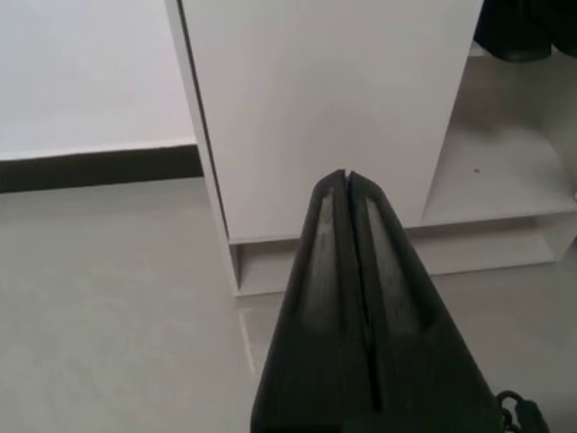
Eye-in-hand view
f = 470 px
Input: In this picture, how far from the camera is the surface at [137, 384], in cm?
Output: 52.2 cm
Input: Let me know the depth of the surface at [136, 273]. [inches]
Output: 23.7 in
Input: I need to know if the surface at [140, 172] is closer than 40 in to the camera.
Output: Yes
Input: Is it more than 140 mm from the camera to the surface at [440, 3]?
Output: Yes
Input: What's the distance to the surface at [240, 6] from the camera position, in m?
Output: 0.300 m
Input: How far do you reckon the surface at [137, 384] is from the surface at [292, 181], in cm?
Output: 29.0 cm
